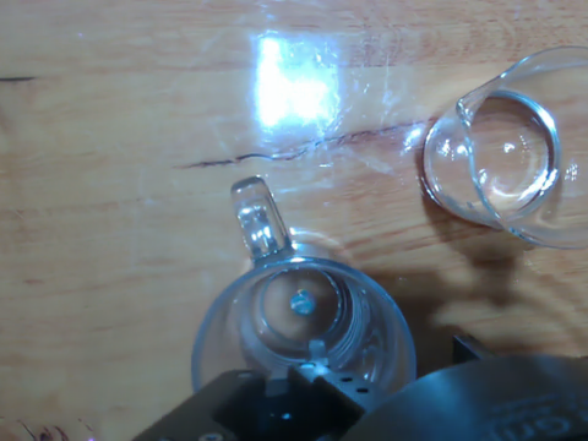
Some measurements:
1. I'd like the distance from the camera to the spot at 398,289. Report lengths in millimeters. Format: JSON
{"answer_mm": 353}
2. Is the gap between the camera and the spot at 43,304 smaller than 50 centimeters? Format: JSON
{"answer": true}
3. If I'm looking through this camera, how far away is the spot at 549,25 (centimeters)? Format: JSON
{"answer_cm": 33.9}
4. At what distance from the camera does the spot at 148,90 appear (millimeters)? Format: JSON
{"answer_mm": 345}
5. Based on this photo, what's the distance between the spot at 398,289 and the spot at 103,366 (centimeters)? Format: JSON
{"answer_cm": 19.7}
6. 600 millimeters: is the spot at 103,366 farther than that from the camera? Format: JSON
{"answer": false}
